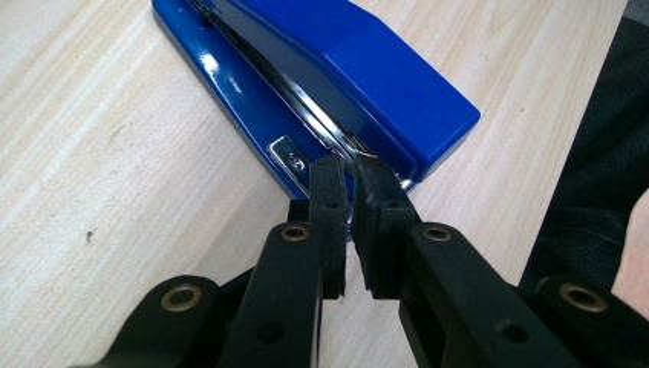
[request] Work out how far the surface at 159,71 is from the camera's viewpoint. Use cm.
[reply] Roughly 14 centimeters.
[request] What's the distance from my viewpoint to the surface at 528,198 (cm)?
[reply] It's about 16 centimeters away.
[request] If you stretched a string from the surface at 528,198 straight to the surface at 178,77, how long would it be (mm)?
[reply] Looks like 171 millimeters.
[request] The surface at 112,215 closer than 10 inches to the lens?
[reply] Yep
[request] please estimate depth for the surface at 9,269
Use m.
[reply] It's 0.12 meters away.
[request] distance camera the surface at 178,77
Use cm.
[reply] It's roughly 14 centimeters from the lens.
